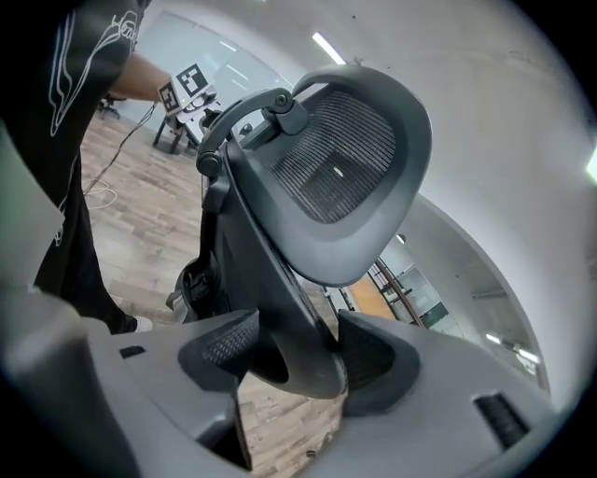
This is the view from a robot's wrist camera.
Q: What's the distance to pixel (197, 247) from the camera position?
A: 1.298 metres, roughly.
